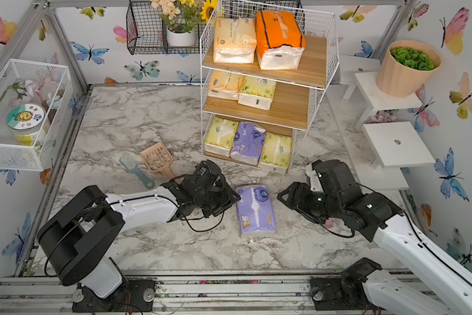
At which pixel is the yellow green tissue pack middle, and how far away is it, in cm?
(253, 92), 79.8 cm
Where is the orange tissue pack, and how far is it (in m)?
(279, 42), 0.653 m
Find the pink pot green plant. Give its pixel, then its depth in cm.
(406, 67), 78.8 cm
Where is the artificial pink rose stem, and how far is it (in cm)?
(27, 89), 76.6 cm
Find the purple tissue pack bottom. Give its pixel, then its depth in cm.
(248, 145), 98.3 cm
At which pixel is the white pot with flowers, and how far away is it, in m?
(185, 9), 0.867 m
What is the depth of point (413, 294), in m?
0.560
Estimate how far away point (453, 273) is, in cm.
44.9
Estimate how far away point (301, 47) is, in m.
0.653
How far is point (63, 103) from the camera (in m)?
0.748
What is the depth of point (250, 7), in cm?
77.5
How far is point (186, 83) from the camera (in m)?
1.269
